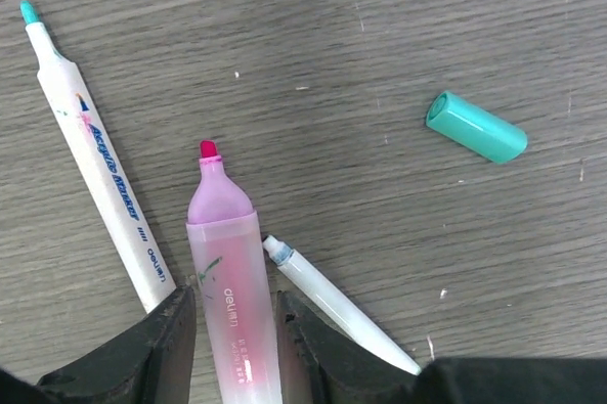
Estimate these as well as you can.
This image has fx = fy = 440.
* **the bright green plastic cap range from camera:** 0.140m
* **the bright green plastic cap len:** 0.032m
